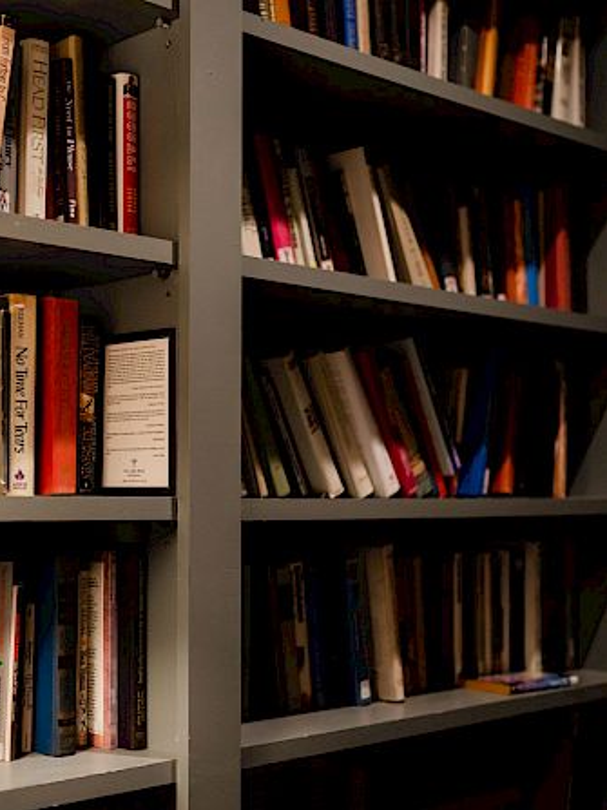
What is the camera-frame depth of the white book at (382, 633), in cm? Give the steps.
Edges: (377, 547), (391, 702)
Actual size parallel to the image plane ≈ 24.9 cm
Apparent size = √((391 − 377)² + (702 − 547)²) = 156 px
Focal length ≈ 1250 px
Distance = focal length × actual size / apparent size = 1250 × 24.9 / 156 = 199.5 cm
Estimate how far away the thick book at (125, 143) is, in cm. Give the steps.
Edges: (125, 72), (128, 233)
Actual size parallel to the image plane ≈ 20.8 cm
Apparent size = √((128 − 125)² + (233 − 72)²) = 161 px
Distance = focal length × actual size / apparent size = 1250 × 20.8 / 161 = 161.5 cm
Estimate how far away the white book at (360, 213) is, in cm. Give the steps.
Edges: (345, 150), (387, 281)
Actual size parallel to the image plane ≈ 21.7 cm
Apparent size = √((387 − 345)² + (281 − 150)²) = 138 px
Distance = focal length × actual size / apparent size = 1250 × 21.7 / 138 = 196.6 cm
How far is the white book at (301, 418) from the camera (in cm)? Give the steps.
Edges: (280, 357), (331, 498)
Actual size parallel to the image plane ≈ 22.5 cm
Apparent size = √((331 − 280)² + (498 − 357)²) = 150 px
Distance = focal length × actual size / apparent size = 1250 × 22.5 / 150 = 187.5 cm
